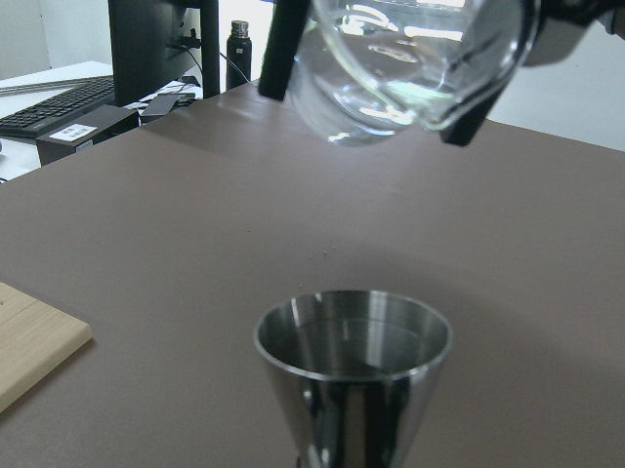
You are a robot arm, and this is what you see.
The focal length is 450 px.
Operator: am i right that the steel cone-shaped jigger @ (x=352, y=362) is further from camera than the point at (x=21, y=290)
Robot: no
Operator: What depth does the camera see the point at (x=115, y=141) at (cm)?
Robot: 77.4 centimetres
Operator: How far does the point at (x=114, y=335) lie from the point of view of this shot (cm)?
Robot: 42.2 centimetres
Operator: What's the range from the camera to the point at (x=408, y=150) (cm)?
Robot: 90.6 centimetres
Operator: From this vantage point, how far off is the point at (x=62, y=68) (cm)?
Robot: 138.6 centimetres
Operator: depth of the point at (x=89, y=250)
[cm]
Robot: 52.2 centimetres
